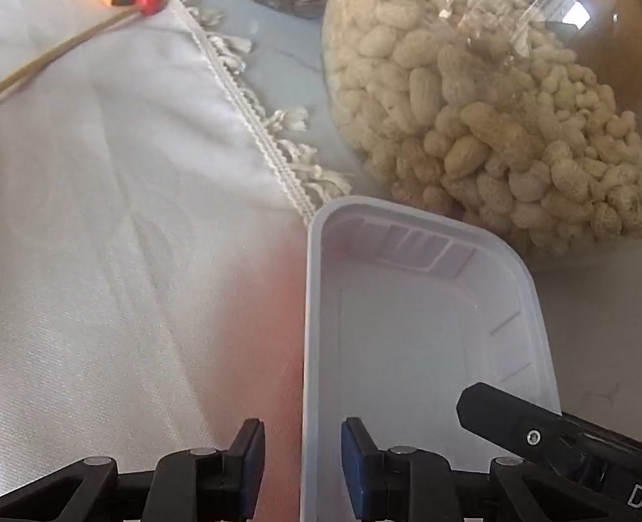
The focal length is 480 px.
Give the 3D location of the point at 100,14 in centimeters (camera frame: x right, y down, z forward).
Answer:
(-15.4, -18.2, 28.9)

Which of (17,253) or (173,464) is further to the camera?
(17,253)

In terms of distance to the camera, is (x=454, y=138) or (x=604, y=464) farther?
(x=454, y=138)

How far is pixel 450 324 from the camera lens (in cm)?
22.3

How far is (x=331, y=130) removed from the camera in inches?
11.78

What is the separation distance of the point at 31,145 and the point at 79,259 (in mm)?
76

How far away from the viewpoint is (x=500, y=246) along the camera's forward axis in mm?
221

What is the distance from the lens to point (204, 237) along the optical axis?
21.8 centimetres

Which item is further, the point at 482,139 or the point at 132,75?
the point at 132,75

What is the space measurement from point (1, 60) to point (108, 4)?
0.099 m

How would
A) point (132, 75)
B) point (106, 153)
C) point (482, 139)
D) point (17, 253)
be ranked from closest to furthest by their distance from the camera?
point (17, 253), point (482, 139), point (106, 153), point (132, 75)

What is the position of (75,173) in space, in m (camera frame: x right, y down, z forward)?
(-0.117, -0.044, 0.209)

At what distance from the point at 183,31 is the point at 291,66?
81 mm

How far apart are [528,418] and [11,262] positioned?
210 mm

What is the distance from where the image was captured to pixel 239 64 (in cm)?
29.9

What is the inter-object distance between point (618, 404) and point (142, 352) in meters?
0.310

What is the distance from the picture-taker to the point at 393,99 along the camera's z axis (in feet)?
0.731

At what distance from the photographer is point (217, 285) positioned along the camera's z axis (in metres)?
0.207

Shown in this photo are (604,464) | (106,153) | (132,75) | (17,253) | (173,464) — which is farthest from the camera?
(132,75)

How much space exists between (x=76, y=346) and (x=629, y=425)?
34.6 cm

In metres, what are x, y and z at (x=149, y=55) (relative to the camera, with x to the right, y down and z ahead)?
(-0.107, -0.133, 0.275)

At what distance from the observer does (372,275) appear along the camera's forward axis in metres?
0.222

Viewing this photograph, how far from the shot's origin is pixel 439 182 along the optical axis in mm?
236
